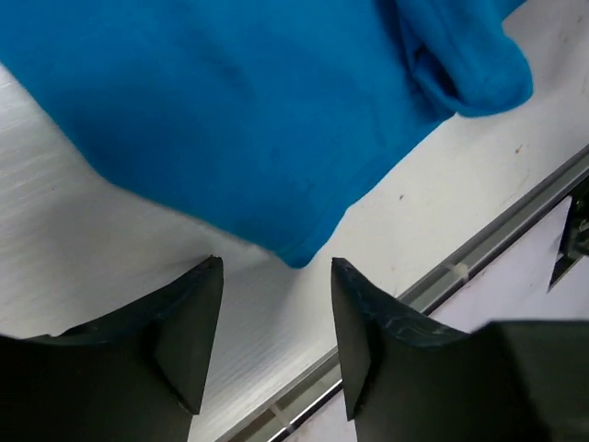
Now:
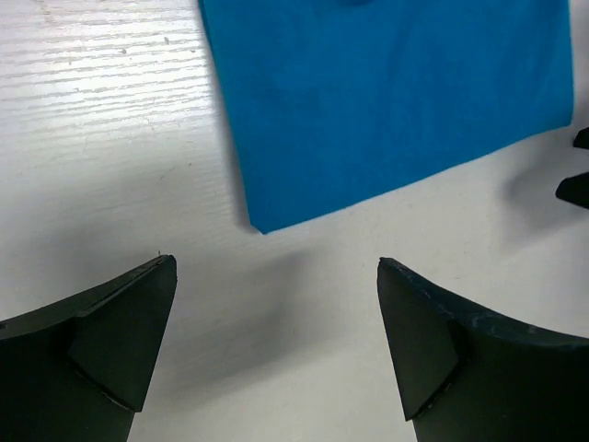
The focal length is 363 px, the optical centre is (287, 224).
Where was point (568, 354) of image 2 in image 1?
on the gripper
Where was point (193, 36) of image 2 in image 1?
out of view
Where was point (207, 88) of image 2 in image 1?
out of view
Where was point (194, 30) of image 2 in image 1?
out of view
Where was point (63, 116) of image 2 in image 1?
out of view
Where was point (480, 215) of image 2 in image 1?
out of view
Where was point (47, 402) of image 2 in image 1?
on the gripper
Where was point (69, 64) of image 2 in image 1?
out of view
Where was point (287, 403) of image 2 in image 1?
out of view
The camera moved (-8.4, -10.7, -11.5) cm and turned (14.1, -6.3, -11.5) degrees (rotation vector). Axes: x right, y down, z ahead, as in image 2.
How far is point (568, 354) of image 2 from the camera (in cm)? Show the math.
Same point in image 1: it moves with the camera, so can't triangulate
Depth by eye ≈ 4.7 cm
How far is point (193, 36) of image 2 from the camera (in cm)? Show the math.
Same point in image 1: out of view, so can't triangulate
Depth by eye ≈ 16.1 cm
